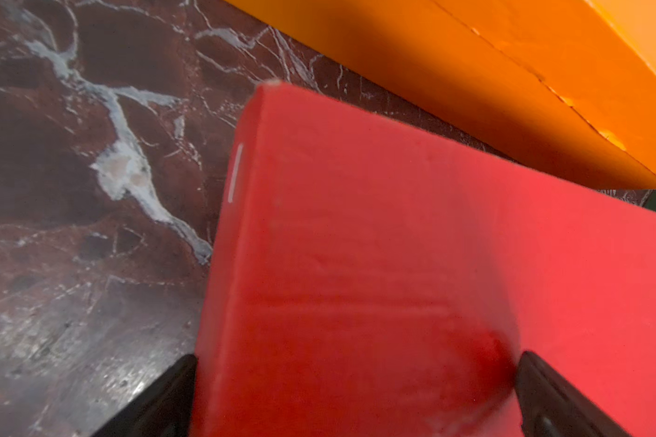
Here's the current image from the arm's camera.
> So if I just push forward from here, do I pass within 5 cm of the orange box at (586, 35)?
A: Yes
B: No
B
> What forward advance puts the fingertips level with the orange box at (586, 35)?
A: 4.3 cm
B: 6.6 cm
C: 2.7 cm
B
